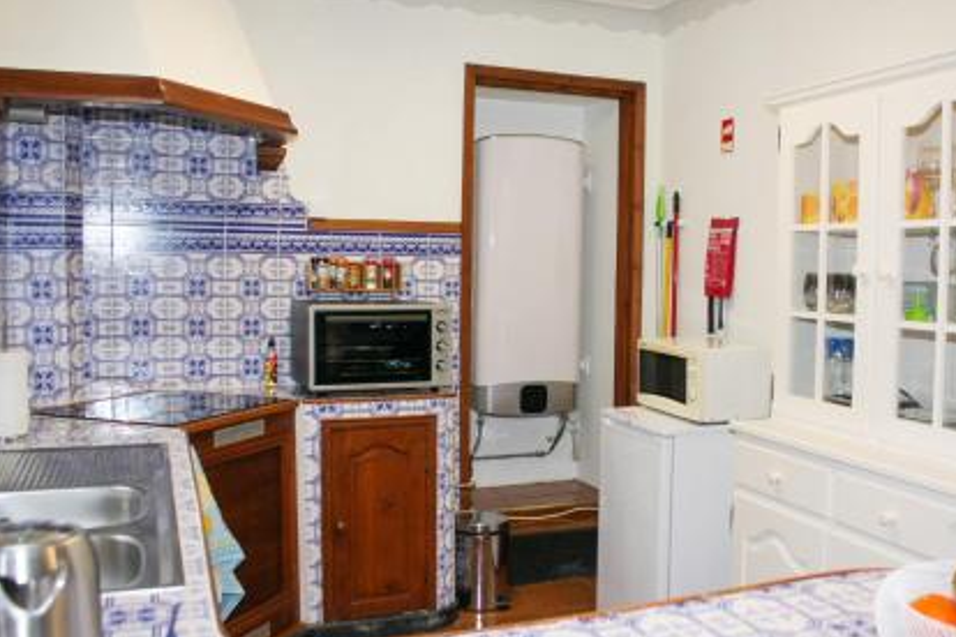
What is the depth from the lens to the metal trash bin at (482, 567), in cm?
370.9
